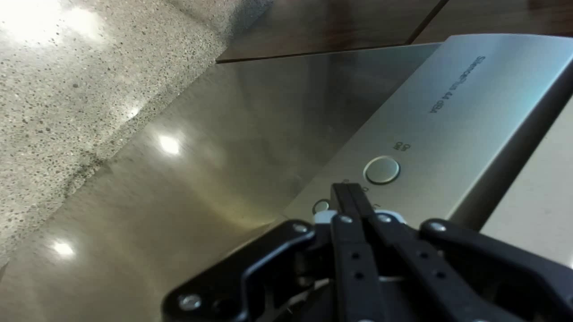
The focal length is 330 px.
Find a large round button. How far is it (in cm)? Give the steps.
Position in the image: (382, 170)
Opposite edges: (363, 170), (400, 170)
Size in the image = 400 - 363 = 37 px
True size ≈ 2.3 cm
Distance = focal length · true size / size in the image = 330 · 2.3 / 37 = 20.5 cm
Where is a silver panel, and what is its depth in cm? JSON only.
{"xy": [452, 130], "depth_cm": 20.3}
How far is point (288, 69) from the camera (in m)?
0.457
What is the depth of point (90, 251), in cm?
46.1
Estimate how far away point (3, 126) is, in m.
0.688
